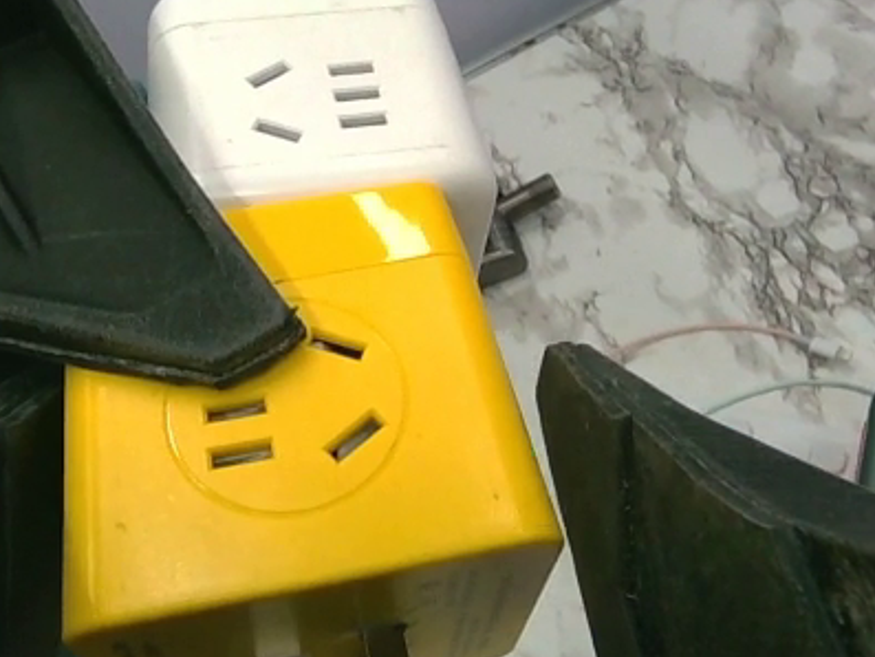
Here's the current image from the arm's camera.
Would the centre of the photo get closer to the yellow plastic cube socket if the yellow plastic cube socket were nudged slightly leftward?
No.
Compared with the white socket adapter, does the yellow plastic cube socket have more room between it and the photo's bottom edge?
No.
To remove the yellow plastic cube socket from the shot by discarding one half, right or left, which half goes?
Left.
